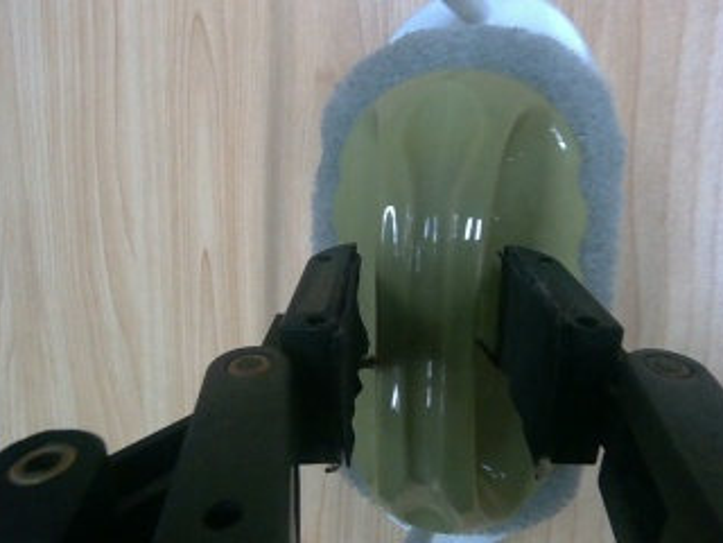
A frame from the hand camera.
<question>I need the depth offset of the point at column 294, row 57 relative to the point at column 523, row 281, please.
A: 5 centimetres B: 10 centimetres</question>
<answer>B</answer>
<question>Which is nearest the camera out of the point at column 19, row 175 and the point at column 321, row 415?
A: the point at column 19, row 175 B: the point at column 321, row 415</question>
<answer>B</answer>
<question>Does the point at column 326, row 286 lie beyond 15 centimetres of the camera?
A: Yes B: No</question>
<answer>B</answer>
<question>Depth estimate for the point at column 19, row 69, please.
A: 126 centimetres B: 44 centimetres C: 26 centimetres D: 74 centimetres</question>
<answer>C</answer>
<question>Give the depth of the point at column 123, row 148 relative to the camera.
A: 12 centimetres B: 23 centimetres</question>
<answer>B</answer>
